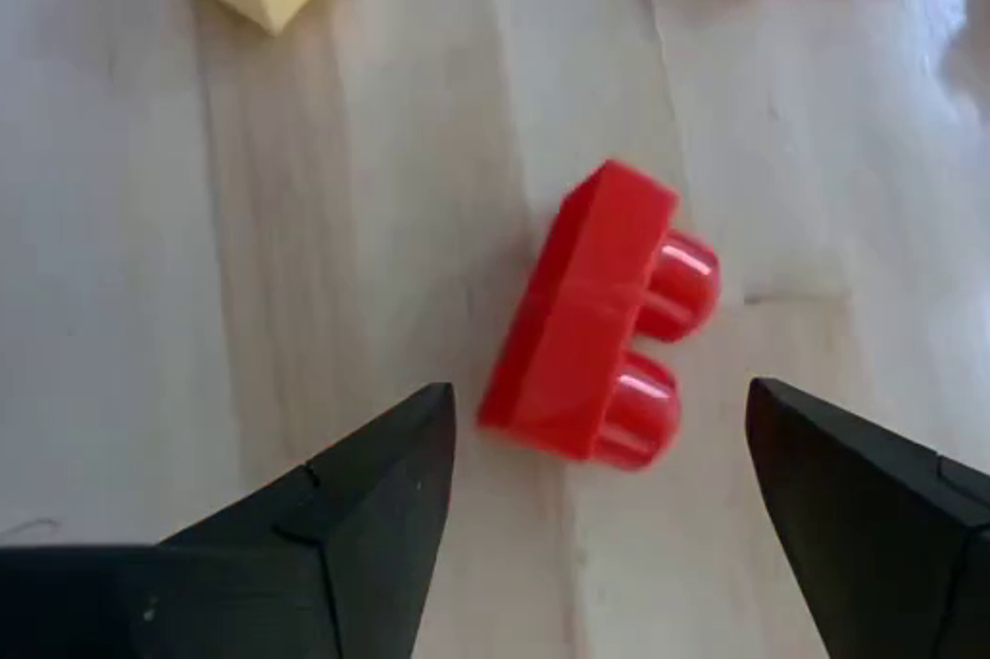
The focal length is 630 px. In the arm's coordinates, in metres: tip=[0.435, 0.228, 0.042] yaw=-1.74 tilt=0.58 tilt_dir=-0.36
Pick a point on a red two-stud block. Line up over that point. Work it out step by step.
Red two-stud block: at (598, 323)
Going straight down, the gripper lands at: (598, 420)
Error right in the picture ≈ 0.000 m
Error up in the picture ≈ 0.020 m
Picture right, in the arm's axes = (cos(yaw), sin(yaw)) = (cos(-1.74), sin(-1.74)) = (-0.168, -0.986)
Picture up, in the arm's axes = (-sin(yaw), cos(yaw)) = (0.986, -0.168)
Move = error right × picture right + error up × picture up = 0.000 × (-0.168, -0.986) + 0.020 × (0.986, -0.168) = (0.020, -0.003) m
New position = tip + move = (0.435, 0.228) + (0.020, -0.003) = (0.455, 0.225) m
Length of the move = √(0.020² + (-0.003)²) = 0.02022 m
Lined up before the move (within 0.02 m)? 0.02022 ≥ 0.02, so no
